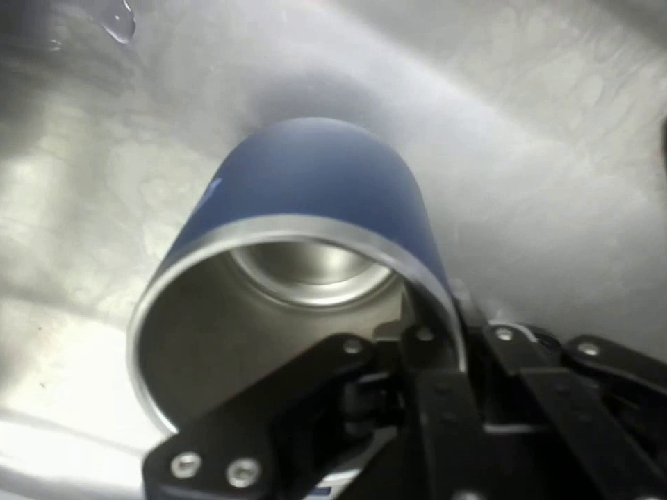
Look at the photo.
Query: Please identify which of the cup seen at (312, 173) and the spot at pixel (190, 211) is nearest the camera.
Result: cup seen at (312, 173)
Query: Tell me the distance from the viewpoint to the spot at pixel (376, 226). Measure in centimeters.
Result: 13.0
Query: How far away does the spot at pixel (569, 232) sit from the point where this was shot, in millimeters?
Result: 263
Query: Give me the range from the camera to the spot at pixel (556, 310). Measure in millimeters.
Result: 289
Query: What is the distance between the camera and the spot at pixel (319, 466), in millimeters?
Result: 111
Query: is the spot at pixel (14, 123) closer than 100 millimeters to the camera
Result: Nope
